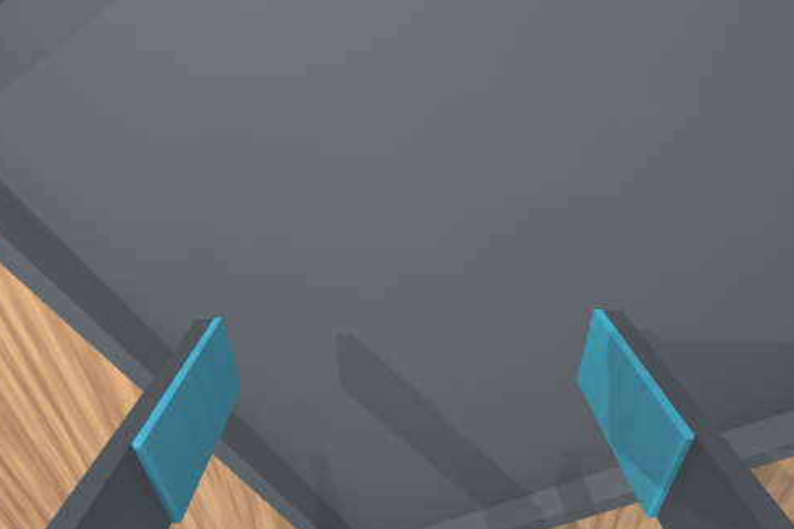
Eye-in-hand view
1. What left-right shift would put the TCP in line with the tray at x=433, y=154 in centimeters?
right 0.7 cm
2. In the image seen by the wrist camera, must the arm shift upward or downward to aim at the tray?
up
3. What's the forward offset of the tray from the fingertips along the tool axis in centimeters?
approximately 3.1 cm
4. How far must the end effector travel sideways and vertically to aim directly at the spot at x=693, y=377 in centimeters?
right 9.8 cm, down 3.7 cm
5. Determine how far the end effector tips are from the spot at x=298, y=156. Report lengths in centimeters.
approximately 5.7 cm
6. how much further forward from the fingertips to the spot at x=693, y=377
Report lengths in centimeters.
approximately 2.8 cm
